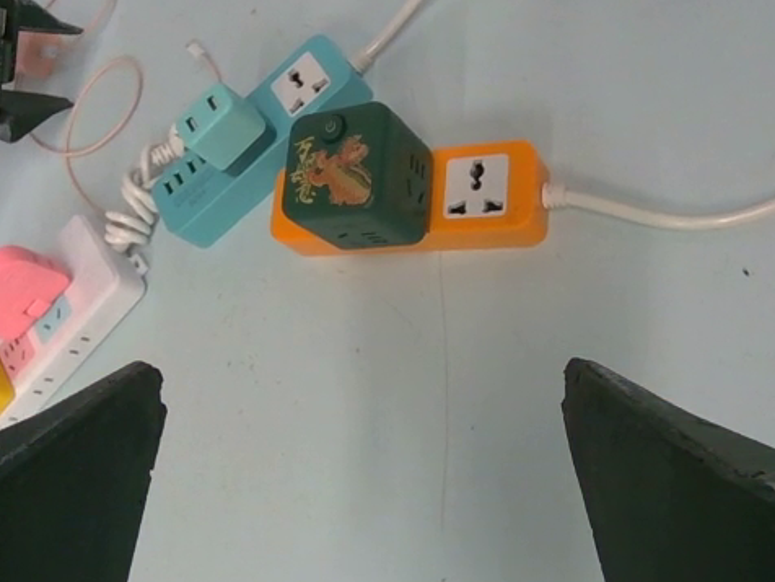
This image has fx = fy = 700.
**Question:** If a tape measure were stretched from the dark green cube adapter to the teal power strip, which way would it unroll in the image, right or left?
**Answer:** left

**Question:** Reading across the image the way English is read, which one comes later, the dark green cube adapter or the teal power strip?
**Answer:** the dark green cube adapter

